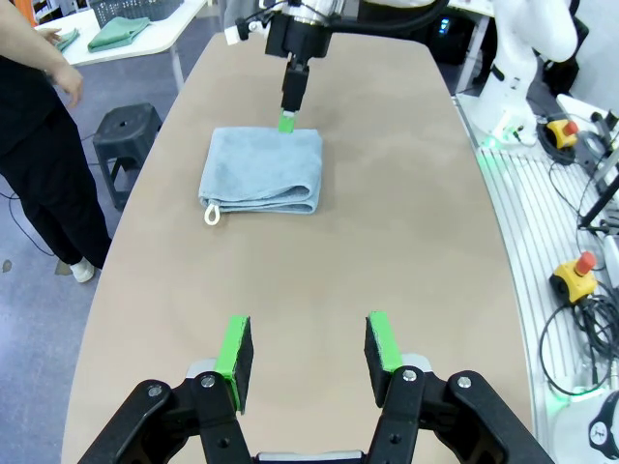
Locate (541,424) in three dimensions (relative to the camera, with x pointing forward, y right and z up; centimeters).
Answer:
(45.8, 41.1, -32.9)

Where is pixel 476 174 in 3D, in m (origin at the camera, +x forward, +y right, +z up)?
(0.571, 0.301, 0.115)

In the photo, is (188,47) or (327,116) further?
(188,47)

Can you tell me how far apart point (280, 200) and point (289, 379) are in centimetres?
25.7

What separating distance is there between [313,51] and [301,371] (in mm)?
419

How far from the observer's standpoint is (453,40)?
82.74 inches

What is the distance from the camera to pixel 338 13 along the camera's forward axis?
411 millimetres

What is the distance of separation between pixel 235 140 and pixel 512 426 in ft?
1.941

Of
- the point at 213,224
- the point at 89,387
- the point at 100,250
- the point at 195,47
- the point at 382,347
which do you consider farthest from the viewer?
the point at 195,47

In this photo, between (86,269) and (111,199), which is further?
(111,199)

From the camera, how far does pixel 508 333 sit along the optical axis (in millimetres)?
412

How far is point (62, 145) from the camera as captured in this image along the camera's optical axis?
0.772 metres

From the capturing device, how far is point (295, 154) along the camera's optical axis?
57.5 centimetres

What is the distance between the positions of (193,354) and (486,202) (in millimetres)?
501

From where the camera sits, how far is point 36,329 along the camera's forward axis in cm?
123.3

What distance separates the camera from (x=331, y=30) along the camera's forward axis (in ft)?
1.411

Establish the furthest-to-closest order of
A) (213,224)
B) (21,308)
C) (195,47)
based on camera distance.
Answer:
(195,47)
(21,308)
(213,224)

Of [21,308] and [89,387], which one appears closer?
[89,387]

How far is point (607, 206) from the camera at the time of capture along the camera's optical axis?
28.41 inches

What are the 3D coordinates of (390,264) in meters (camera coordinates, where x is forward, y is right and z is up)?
(0.468, 0.112, -0.035)

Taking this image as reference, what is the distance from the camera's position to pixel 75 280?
1.379 meters

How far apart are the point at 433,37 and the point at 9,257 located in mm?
3031

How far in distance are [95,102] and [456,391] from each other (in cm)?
281.7
